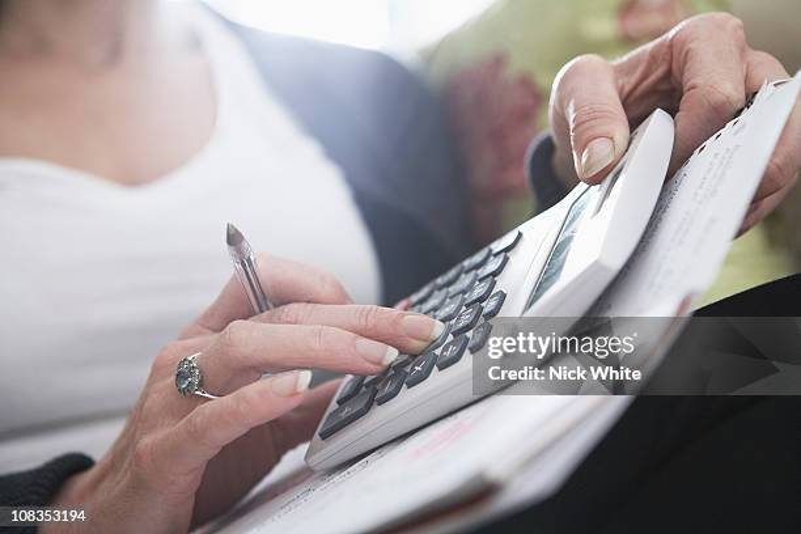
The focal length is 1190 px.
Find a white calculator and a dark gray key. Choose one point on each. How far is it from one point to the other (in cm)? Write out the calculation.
White calculator: pixel (503, 288), depth ≈ 42.4 cm
Dark gray key: pixel (347, 412), depth ≈ 42.6 cm
Gap across the image ≈ 7.1 cm
Depth gap = 42.6 - 42.4 = 0.2 cm
Straight-line distance = sqrt(gap across the image^2 + depth gap^2) = sqrt(7.1^2 + 0.2^2) = 7.1 cm
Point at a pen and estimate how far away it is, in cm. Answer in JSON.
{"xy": [246, 268], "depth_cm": 46.0}
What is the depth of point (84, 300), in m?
0.631
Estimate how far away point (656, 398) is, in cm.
39.8
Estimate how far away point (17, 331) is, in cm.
61.0
